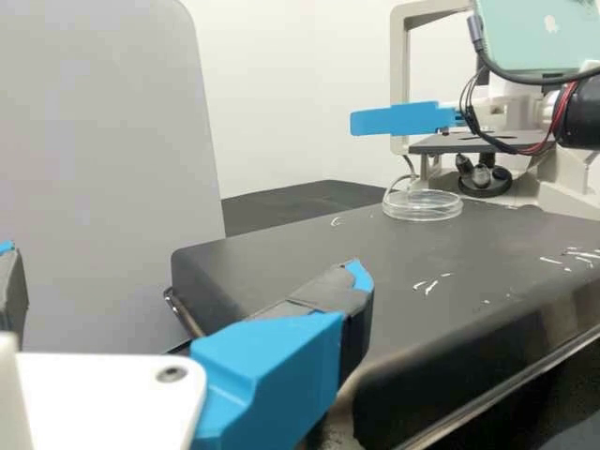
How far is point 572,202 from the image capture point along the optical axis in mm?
564

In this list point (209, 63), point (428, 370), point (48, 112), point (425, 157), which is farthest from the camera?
point (209, 63)

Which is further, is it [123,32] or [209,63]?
[209,63]

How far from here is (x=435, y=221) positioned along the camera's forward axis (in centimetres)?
43.8

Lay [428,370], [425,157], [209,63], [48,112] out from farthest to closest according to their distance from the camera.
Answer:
1. [209,63]
2. [425,157]
3. [48,112]
4. [428,370]

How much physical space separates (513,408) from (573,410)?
4.3 centimetres

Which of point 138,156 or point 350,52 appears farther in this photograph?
point 350,52

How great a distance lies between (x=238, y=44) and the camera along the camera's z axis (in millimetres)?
1302

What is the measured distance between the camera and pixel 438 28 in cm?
111.7

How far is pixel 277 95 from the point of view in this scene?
1.415 m

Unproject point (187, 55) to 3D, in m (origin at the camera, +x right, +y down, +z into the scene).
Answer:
(-0.112, -0.175, 0.432)

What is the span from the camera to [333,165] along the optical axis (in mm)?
1547

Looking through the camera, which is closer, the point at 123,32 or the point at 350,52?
the point at 123,32

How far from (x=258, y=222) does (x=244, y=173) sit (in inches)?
15.82

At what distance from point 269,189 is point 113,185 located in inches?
42.09

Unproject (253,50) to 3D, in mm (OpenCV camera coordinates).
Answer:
(-140, -558, 1334)

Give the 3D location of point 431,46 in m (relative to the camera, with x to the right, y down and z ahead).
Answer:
(0.360, -0.485, 1.140)

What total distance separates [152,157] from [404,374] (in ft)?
1.072

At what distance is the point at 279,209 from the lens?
1.174 meters

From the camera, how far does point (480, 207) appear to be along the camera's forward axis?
1.576 ft

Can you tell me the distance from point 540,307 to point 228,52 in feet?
4.035

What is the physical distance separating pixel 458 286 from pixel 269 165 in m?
1.213

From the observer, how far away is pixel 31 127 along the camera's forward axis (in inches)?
14.06
